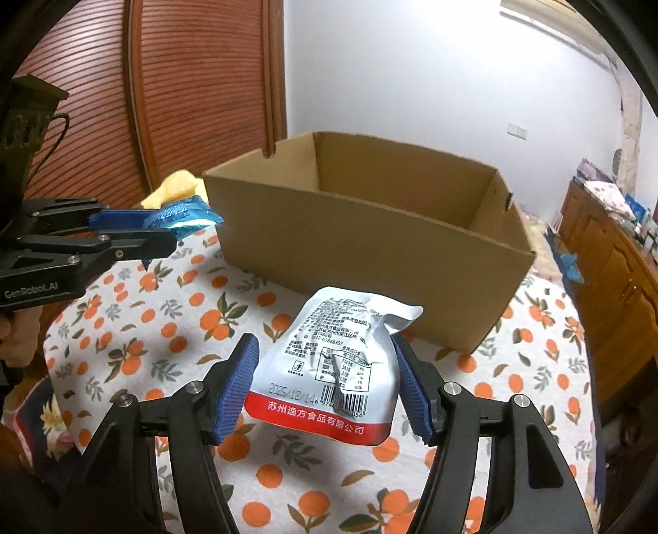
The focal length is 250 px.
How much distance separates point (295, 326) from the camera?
0.400ft

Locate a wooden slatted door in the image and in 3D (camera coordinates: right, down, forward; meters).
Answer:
[185,102], at (-0.488, -0.604, 0.655)

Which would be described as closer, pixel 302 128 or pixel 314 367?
pixel 314 367

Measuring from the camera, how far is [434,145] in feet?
5.438

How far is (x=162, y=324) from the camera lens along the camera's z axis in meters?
0.232

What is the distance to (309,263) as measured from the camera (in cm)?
23.1

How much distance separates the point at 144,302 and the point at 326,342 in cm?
26.7

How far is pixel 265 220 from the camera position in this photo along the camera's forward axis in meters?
0.222

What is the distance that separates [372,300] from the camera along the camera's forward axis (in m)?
0.126

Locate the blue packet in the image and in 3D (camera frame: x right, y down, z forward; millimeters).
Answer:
(180, 216), at (-89, -35, 139)

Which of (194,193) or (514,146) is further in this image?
(514,146)

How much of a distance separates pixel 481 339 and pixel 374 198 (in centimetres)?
28.5

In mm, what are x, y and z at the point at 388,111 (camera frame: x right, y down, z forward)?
(514, -1259, 1643)

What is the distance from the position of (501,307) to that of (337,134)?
0.344m

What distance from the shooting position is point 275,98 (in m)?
1.056

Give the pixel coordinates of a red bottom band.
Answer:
[315,419]

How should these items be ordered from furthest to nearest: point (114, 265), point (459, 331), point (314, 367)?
point (114, 265) → point (459, 331) → point (314, 367)

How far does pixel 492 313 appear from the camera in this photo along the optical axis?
6.42 inches

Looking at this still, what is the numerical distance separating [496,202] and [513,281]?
6.04 inches

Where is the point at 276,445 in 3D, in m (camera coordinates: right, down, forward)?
(-0.033, 0.127, 0.152)
